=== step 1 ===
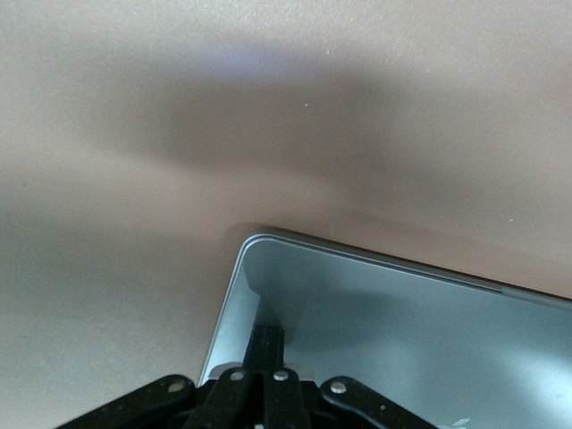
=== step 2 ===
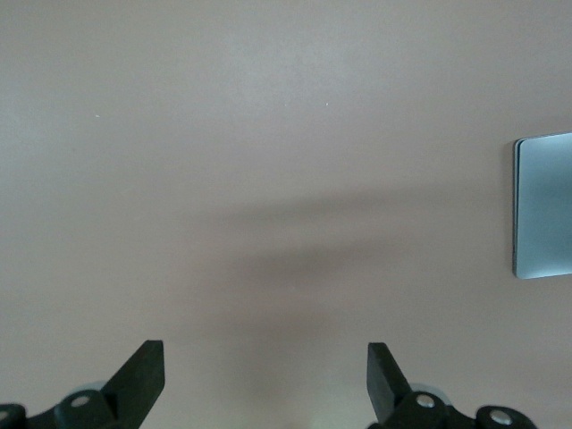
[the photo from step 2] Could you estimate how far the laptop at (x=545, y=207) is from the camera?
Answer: 489 mm
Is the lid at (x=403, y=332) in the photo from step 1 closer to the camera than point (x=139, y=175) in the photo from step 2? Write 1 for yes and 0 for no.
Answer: 1
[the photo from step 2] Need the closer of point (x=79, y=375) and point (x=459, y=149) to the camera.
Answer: point (x=459, y=149)
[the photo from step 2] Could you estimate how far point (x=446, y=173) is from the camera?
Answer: 491 mm
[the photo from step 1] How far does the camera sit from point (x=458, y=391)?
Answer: 199 mm
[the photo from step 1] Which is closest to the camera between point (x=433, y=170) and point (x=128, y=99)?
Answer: point (x=128, y=99)
